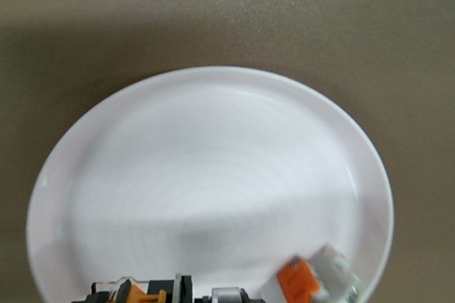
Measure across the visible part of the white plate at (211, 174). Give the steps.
Actual size ≈ 17.0 cm
Edges: (32, 195), (389, 183)
Apparent size = √((389 − 32)² + (195 − 183)²) = 357 px
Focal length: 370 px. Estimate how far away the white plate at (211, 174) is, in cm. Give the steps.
Distance = focal length × actual size / apparent size = 370 × 17.0 / 357 = 17.6 cm
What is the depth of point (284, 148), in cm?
18.2
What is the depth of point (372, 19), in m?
0.164
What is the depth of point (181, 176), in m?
0.186
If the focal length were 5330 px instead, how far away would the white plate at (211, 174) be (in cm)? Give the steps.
Distance = focal length × actual size / apparent size = 5330 × 17.0 / 357 = 253.8 cm
